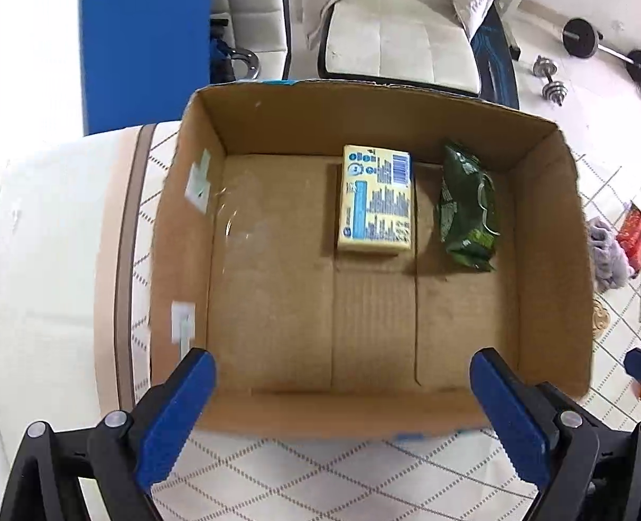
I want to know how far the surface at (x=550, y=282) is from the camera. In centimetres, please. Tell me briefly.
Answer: Roughly 25.0 cm.
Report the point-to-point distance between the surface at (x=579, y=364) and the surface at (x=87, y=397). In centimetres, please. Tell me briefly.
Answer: roughly 50.9 cm
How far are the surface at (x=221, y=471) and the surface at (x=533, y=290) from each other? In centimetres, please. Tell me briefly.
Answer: Straight line: 37.7 cm.
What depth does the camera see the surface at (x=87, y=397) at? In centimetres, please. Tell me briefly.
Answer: About 28.6 cm from the camera.
